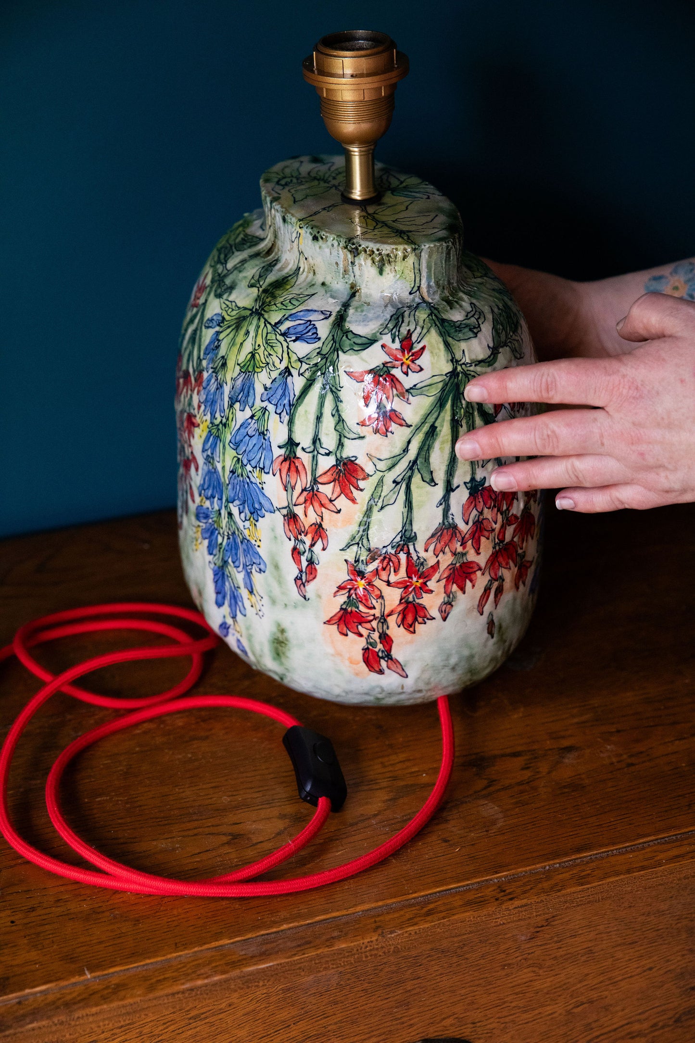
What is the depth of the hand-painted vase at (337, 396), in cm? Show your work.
Endpoints: (341, 155), (355, 703)
Real size ≈ 34.9 cm
Size in the image = sqrt((355 - 341)^2 + (703 - 155)^2) = 548 px
Focal length ≈ 940 px
Distance = focal length * real size / size in the image = 940 * 34.9 / 548 = 59.9 cm
